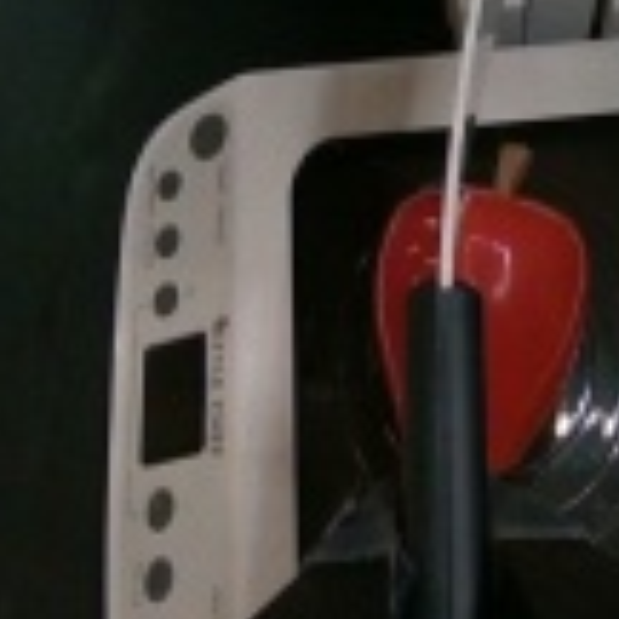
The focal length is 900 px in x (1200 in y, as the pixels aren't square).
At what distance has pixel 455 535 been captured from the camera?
110 millimetres

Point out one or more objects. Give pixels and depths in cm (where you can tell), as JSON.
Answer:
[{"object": "white board", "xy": [209, 352], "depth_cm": 26.9}, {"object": "small red apple", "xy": [478, 283]}]

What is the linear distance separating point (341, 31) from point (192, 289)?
113 mm

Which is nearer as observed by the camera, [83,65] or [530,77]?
[530,77]

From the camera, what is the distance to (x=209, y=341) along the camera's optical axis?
0.888ft

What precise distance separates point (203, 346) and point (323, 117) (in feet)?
0.218

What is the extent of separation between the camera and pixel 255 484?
25.0 cm

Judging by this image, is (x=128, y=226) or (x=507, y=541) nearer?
(x=507, y=541)

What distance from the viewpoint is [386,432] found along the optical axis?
252 mm

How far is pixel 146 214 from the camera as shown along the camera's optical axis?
298 mm

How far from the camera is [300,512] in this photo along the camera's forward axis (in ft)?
0.810

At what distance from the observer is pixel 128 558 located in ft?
0.847

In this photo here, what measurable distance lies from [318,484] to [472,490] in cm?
13.9

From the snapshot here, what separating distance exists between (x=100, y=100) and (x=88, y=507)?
0.122 metres

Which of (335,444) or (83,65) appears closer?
(335,444)

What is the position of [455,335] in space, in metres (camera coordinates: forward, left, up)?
(0.120, -0.020, -0.003)

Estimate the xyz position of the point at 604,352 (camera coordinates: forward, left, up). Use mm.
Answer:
(252, -85, -9)

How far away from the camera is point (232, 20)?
0.359 m
